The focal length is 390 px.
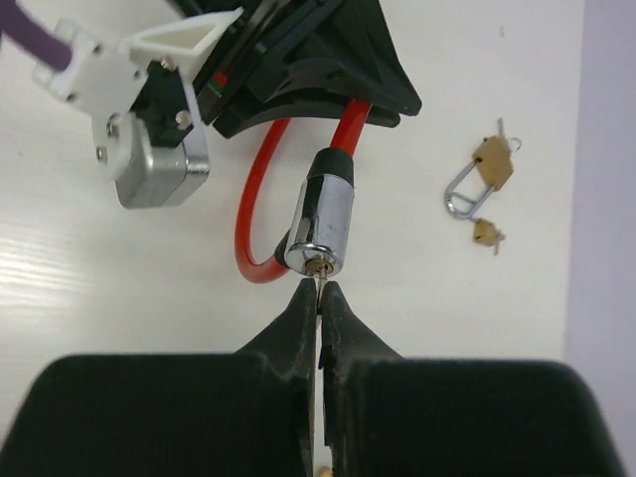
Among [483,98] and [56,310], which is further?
[483,98]

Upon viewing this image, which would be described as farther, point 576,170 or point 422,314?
point 576,170

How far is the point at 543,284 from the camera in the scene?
54.8 cm

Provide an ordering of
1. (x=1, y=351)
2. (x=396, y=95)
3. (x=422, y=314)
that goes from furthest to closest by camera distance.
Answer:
(x=422, y=314), (x=1, y=351), (x=396, y=95)

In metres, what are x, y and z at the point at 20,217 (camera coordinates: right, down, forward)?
(-0.199, -0.017, 0.254)

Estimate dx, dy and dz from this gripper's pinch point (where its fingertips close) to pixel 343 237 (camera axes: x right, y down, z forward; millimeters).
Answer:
(10, -21, 13)

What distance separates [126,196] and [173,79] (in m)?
0.05

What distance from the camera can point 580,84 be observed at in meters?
0.63

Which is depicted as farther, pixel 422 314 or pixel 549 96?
pixel 549 96

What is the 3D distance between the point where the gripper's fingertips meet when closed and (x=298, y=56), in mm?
100

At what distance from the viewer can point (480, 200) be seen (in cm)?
47.4

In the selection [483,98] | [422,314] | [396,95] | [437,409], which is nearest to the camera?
[437,409]

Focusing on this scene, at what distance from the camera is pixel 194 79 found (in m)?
0.17

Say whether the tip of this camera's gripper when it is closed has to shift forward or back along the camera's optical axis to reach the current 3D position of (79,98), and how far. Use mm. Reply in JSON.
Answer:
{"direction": "back", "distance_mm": 51}

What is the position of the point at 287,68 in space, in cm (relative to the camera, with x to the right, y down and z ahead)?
(-1.3, -6.9, 15.3)

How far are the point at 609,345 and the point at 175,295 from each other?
0.56 metres

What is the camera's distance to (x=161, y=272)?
296 millimetres

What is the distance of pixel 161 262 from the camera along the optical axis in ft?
0.97

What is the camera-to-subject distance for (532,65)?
56.4 cm

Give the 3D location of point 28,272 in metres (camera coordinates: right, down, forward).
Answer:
(-0.194, 0.020, 0.254)

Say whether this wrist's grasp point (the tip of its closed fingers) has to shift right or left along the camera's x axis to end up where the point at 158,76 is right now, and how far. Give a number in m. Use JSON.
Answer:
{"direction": "left", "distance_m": 0.051}

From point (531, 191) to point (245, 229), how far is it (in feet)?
1.45

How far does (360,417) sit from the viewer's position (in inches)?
1.36

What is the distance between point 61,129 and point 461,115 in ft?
1.38

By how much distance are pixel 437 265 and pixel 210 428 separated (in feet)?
1.43

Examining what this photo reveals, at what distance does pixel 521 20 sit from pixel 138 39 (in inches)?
24.04

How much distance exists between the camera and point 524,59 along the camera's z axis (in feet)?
1.82
